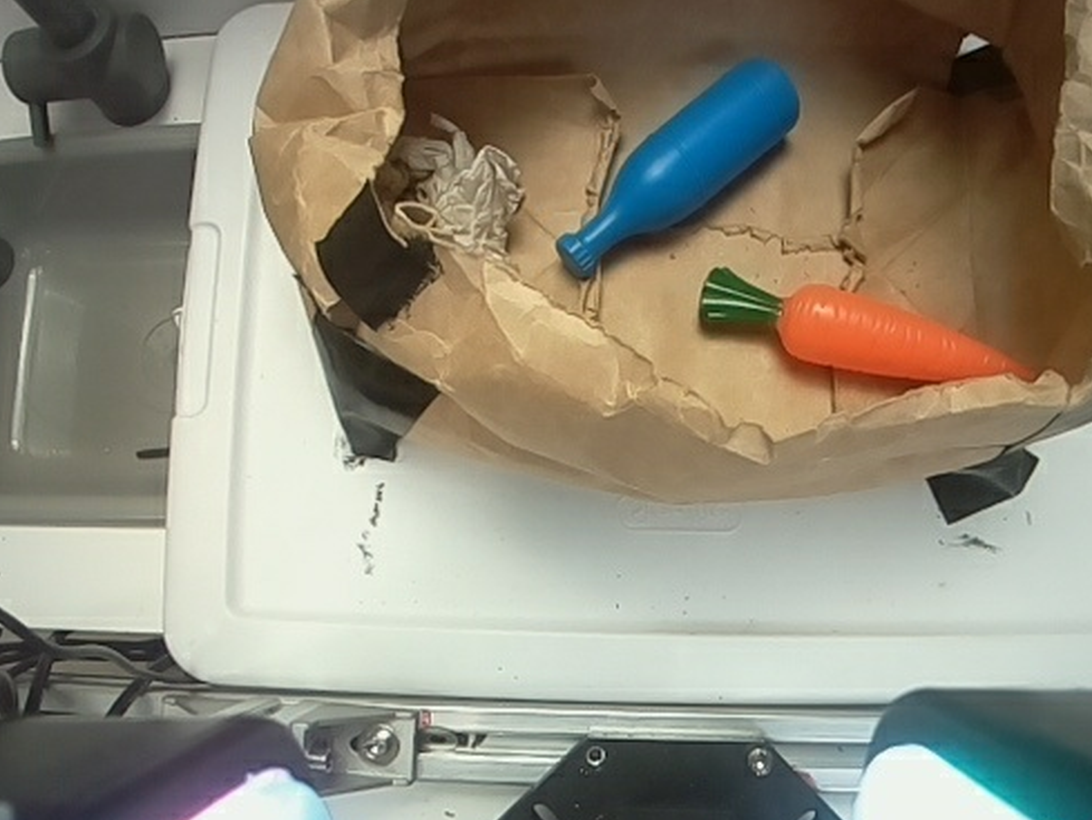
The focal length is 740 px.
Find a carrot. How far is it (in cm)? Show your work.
Location: (892, 336)
Edge pixels: (860, 371), (875, 299)
Apparent size = sqrt((875 - 860)**2 + (371 - 299)**2) = 74 px
Actual size ~ 2.7 cm
Distance = focal length * actual size / apparent size = 740 * 2.7 / 74 = 27.0 cm
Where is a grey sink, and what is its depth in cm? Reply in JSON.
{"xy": [43, 336], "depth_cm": 37.9}
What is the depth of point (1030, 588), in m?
0.28
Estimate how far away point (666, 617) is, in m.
0.29
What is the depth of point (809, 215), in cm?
30.0
